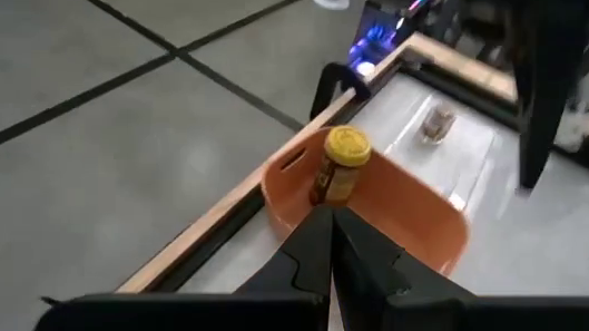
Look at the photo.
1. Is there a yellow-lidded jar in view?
Yes.
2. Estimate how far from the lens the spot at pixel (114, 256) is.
About 124.8 cm.
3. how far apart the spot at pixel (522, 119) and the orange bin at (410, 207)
About 24.8 cm.
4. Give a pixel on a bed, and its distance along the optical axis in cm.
No bed in view.
